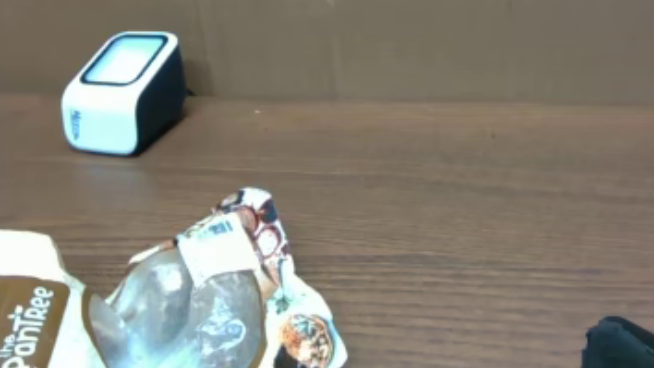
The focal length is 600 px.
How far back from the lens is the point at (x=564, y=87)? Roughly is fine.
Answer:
The point at (x=564, y=87) sits about 59 centimeters away.
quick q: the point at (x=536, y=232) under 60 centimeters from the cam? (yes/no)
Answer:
yes
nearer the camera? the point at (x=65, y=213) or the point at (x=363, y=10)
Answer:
The point at (x=65, y=213), by the look of it.
